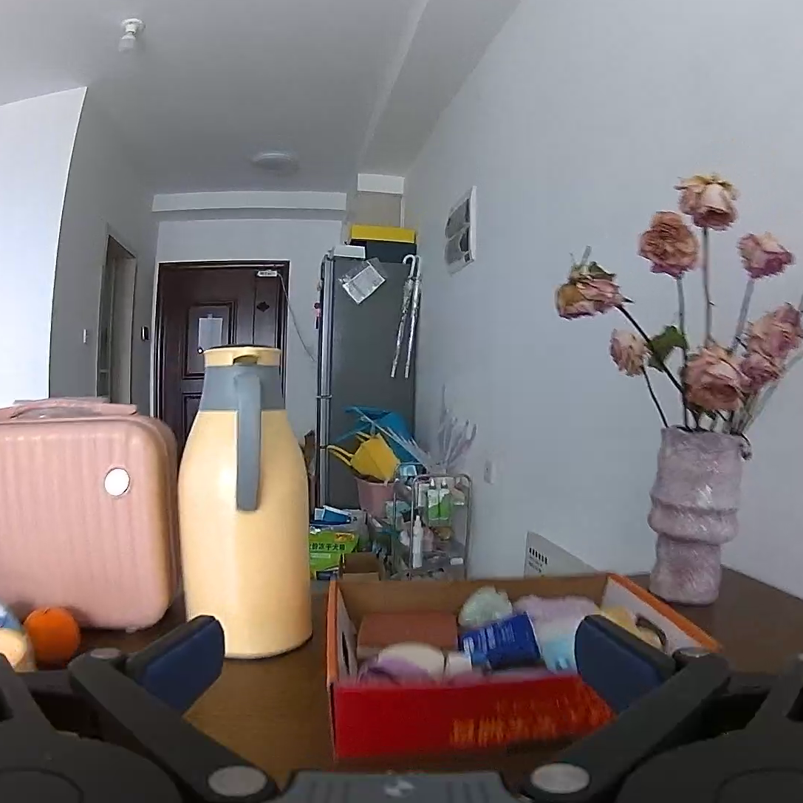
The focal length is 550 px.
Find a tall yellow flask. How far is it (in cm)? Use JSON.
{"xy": [242, 471], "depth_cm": 47.7}
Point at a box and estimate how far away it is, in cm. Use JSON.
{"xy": [484, 714], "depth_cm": 38.1}
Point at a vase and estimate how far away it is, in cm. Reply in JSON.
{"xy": [698, 481], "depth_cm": 65.8}
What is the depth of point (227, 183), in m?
3.85
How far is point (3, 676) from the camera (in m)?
0.07
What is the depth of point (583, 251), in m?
1.35
